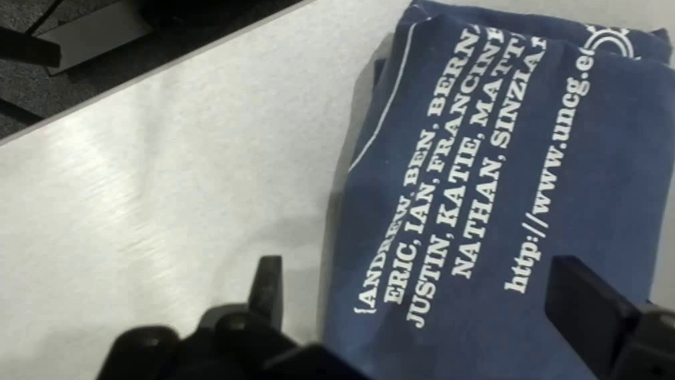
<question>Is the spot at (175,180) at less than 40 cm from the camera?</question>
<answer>Yes.</answer>
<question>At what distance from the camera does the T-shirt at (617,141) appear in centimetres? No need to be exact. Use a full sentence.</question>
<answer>From the lens, the T-shirt at (617,141) is about 25 cm away.</answer>
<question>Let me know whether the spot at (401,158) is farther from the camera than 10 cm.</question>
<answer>Yes.</answer>
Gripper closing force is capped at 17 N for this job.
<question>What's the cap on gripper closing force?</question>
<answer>17 N</answer>
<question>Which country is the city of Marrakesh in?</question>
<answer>Morocco</answer>
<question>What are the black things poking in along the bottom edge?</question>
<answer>Gripper fingers</answer>
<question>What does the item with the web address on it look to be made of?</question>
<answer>It looks like soft fabric, probably cotton.</answer>
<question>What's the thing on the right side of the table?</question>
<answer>A folded T-shirt</answer>
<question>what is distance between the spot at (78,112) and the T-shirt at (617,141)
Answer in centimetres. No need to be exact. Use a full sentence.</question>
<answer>The estimated distance from the T-shirt at (617,141) to the spot at (78,112) is 27 cm.</answer>
